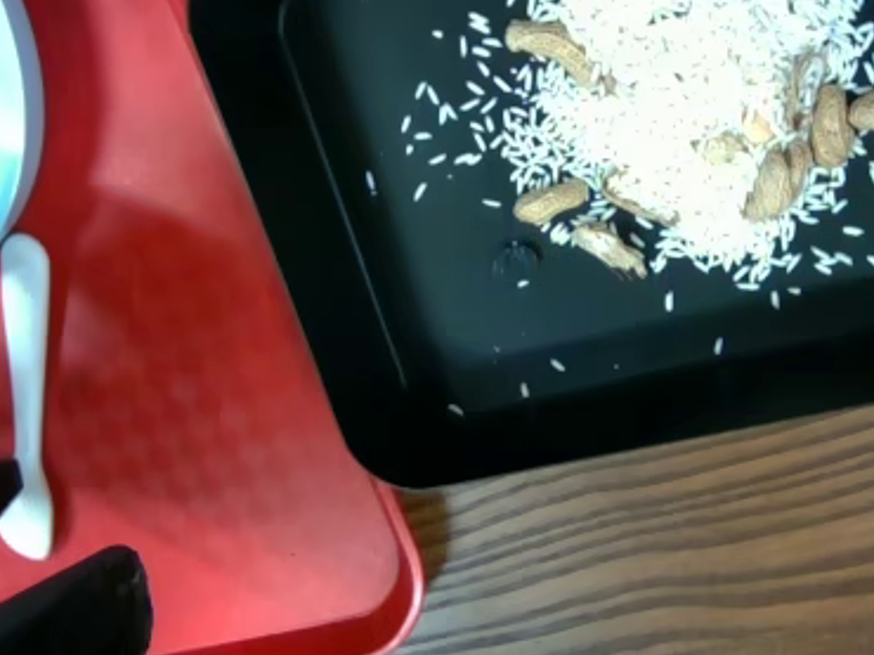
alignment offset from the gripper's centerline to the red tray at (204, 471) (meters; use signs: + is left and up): [+0.133, -0.128]
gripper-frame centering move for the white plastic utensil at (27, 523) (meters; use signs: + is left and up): [+0.224, -0.164]
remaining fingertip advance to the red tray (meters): 0.193
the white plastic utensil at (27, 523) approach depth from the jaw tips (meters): 0.201
